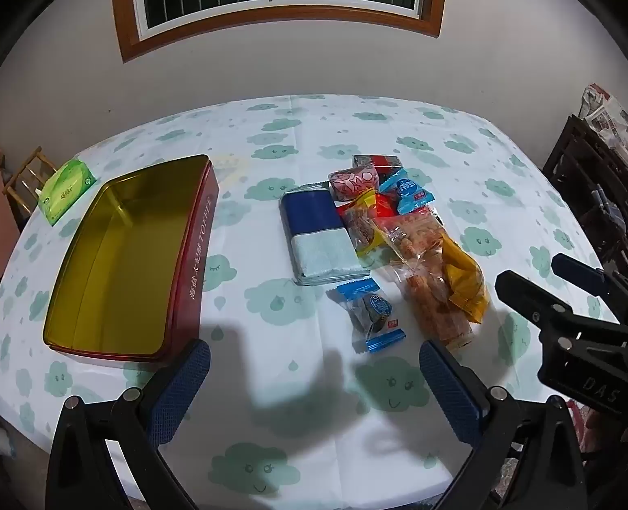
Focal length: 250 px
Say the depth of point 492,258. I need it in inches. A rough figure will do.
The depth is 10 in.

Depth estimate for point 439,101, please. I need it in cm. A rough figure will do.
109 cm.

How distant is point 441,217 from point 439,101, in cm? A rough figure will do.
~128 cm

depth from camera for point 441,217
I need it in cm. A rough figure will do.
Roughly 28 cm from the viewpoint.

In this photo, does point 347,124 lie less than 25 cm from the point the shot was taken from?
No

